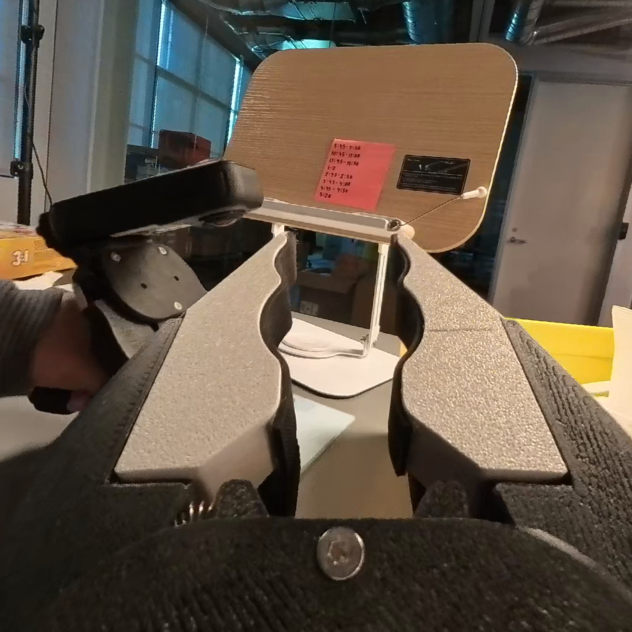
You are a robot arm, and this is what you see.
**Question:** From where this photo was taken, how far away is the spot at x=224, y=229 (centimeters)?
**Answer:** Approximately 467.2 centimeters

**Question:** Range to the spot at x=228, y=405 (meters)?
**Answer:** Approximately 0.077 meters

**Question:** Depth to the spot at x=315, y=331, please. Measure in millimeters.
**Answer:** Approximately 569 millimeters

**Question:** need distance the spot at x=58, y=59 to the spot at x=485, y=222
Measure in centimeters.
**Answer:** Approximately 393.7 centimeters

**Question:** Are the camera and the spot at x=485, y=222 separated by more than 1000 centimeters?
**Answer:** Nope

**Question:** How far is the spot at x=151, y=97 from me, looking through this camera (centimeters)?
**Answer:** Approximately 418.2 centimeters

